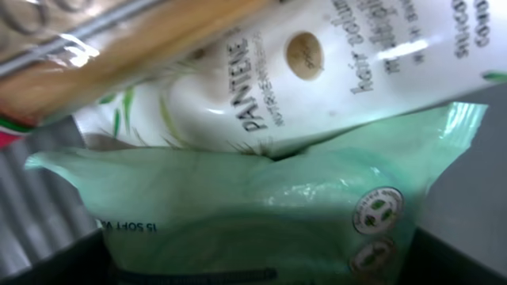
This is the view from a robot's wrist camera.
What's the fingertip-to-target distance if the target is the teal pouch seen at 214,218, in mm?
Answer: 31 millimeters
